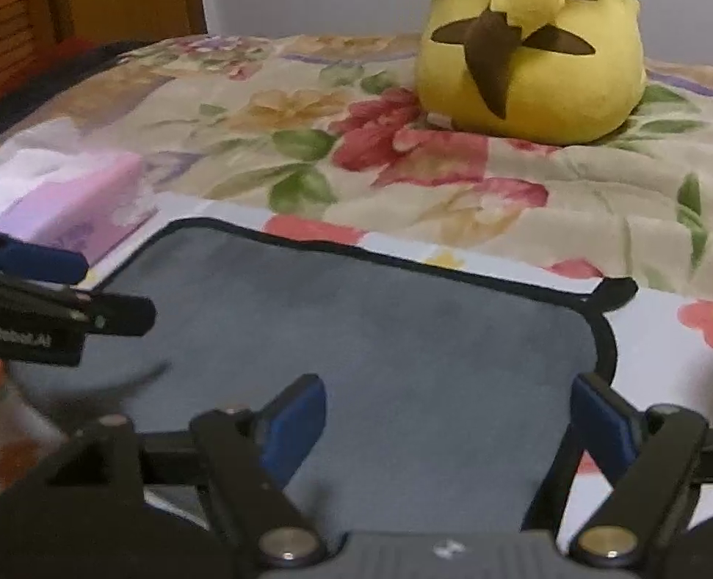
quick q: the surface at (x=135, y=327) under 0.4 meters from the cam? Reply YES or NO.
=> YES
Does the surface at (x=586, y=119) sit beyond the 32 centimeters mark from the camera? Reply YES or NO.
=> YES
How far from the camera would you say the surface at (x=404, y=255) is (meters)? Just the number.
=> 0.341
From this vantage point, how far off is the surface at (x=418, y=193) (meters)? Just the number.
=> 0.445
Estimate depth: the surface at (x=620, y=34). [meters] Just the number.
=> 0.439
